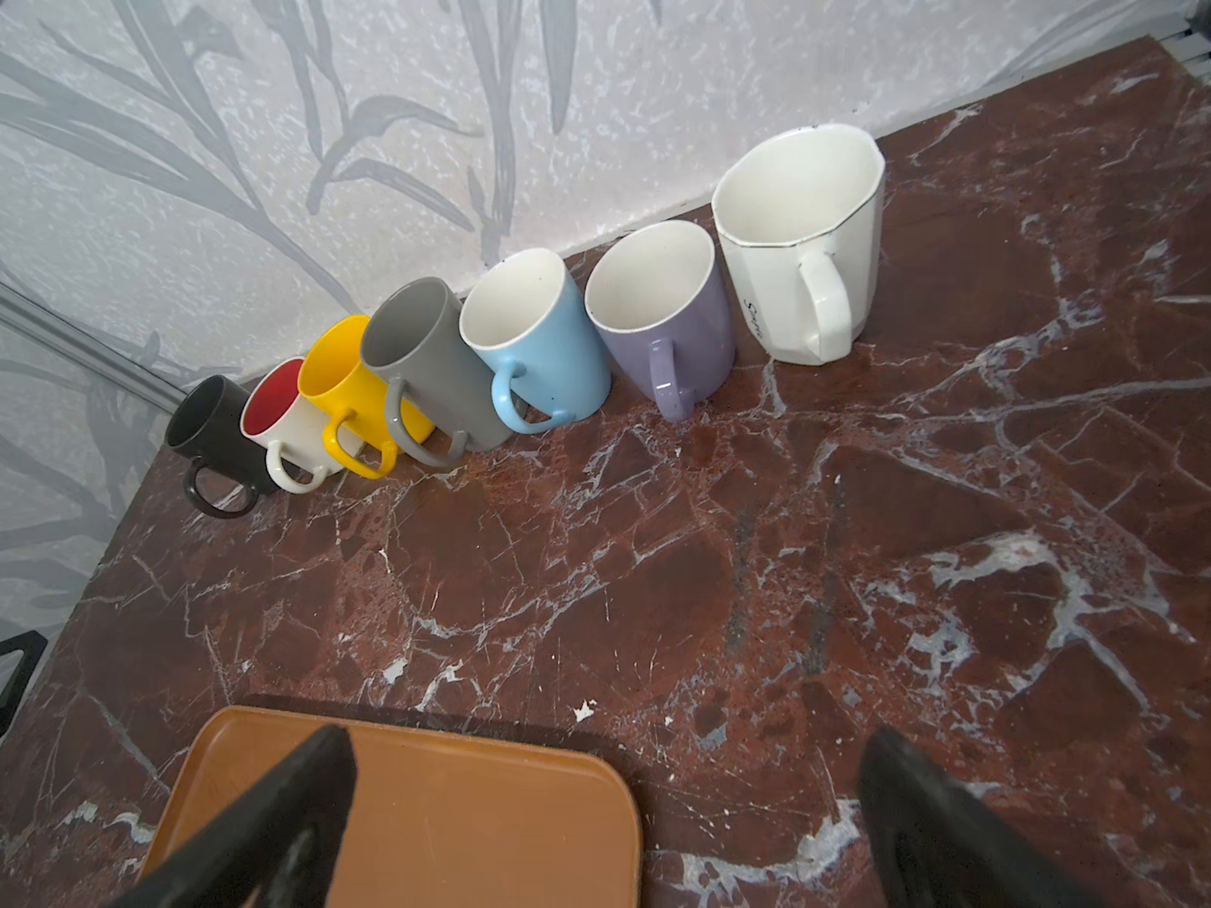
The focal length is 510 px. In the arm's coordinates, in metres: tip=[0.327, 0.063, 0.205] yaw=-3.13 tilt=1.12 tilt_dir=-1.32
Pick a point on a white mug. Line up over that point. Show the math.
White mug: pixel (803, 244)
Where the gripper would land: (771, 795)
Error right in the picture ≈ 0.073 m
Error up in the picture ≈ 0.205 m
Picture right, in the arm's axes = (cos(yaw), sin(yaw)) = (cos(-3.13), sin(-3.13)) = (-1.000, -0.012)
Picture up, in the arm's axes = (-sin(yaw), cos(yaw)) = (0.012, -1.000)
Move = error right × picture right + error up × picture up = 0.073 × (-1.000, -0.012) + 0.205 × (0.012, -1.000) = (-0.071, -0.206) m
New position = tip + move = (0.327, 0.063) + (-0.071, -0.206) = (0.256, -0.143) m
Distance to move = √((-0.071)² + (-0.206)²) = 0.218 m
Lined up already (within 0.02 m)? 0.218 ≥ 0.02, so no
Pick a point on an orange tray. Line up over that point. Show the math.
Orange tray: pixel (441, 818)
Where the gripper would land: (771, 795)
Error right in the picture ≈ -0.191 m
Error up in the picture ≈ -0.007 m
Picture right, in the arm's axes = (cos(yaw), sin(yaw)) = (cos(-3.13), sin(-3.13)) = (-1.000, -0.012)
Picture up, in the arm's axes = (-sin(yaw), cos(yaw)) = (0.012, -1.000)
Move = error right × picture right + error up × picture up = -0.191 × (-1.000, -0.012) + (-0.007) × (0.012, -1.000) = (0.191, 0.009) m
New position = tip + move = (0.327, 0.063) + (0.191, 0.009) = (0.518, 0.072) m
Distance to move = √(0.191² + 0.009²) = 0.191 m
Lined up already (within 0.02 m)? 0.191 ≥ 0.02, so no
